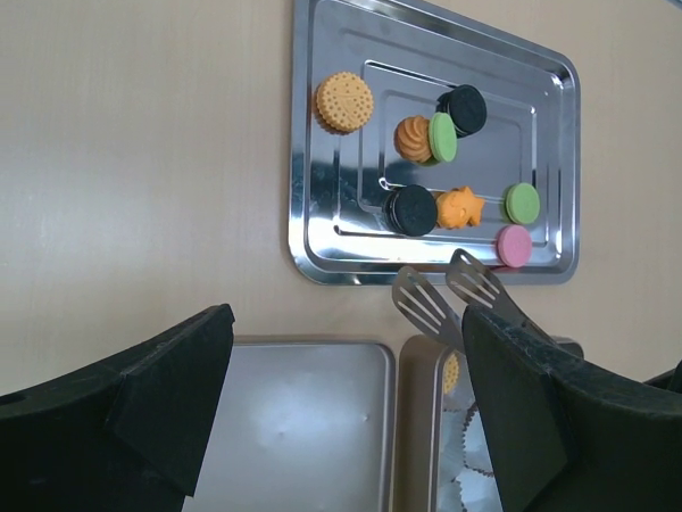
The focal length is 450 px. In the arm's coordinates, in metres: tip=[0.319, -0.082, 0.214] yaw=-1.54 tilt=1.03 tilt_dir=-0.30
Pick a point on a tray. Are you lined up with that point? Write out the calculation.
Tray: at (413, 48)
Where the gripper would land if it went straight down: (225, 301)
Gap right in the image ≈ 0.164 m
Gap up in the image ≈ 0.230 m
Image right, in the arm's axes = (cos(yaw), sin(yaw)) = (cos(-1.54), sin(-1.54)) = (0.031, -1.000)
Image up, in the arm's axes = (-sin(yaw), cos(yaw)) = (1.000, 0.031)
Move = gap right × image right + gap up × image up = 0.164 × (0.031, -1.000) + 0.230 × (1.000, 0.031) = (0.235, -0.157) m
Target = tip + move = (0.319, -0.082) + (0.235, -0.157) = (0.554, -0.239) m
Distance to move = √(0.235² + (-0.157)²) = 0.283 m
Lined up (within 0.02 m)? 0.283 ≥ 0.02, so no
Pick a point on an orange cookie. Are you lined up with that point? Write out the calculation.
Orange cookie: at (344, 101)
Where the gripper would land if it went straight down: (225, 301)
Gap right in the image ≈ 0.089 m
Gap up in the image ≈ 0.160 m
Image right, in the arm's axes = (cos(yaw), sin(yaw)) = (cos(-1.54), sin(-1.54)) = (0.031, -1.000)
Image up, in the arm's axes = (-sin(yaw), cos(yaw)) = (1.000, 0.031)
Move = gap right × image right + gap up × image up = 0.089 × (0.031, -1.000) + 0.160 × (1.000, 0.031) = (0.163, -0.084) m
Target = tip + move = (0.319, -0.082) + (0.163, -0.084) = (0.482, -0.166) m
Distance to move = √(0.163² + (-0.084)²) = 0.183 m
Lined up (within 0.02 m)? 0.183 ≥ 0.02, so no
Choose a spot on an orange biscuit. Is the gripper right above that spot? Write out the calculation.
Orange biscuit: at (458, 206)
Where the gripper would land if it went straight down: (225, 301)
Gap right in the image ≈ 0.210 m
Gap up in the image ≈ 0.086 m
Image right, in the arm's axes = (cos(yaw), sin(yaw)) = (cos(-1.54), sin(-1.54)) = (0.031, -1.000)
Image up, in the arm's axes = (-sin(yaw), cos(yaw)) = (1.000, 0.031)
Move = gap right × image right + gap up × image up = 0.210 × (0.031, -1.000) + 0.086 × (1.000, 0.031) = (0.093, -0.207) m
Target = tip + move = (0.319, -0.082) + (0.093, -0.207) = (0.412, -0.289) m
Distance to move = √(0.093² + (-0.207)²) = 0.227 m
Lined up (within 0.02 m)? 0.227 ≥ 0.02, so no
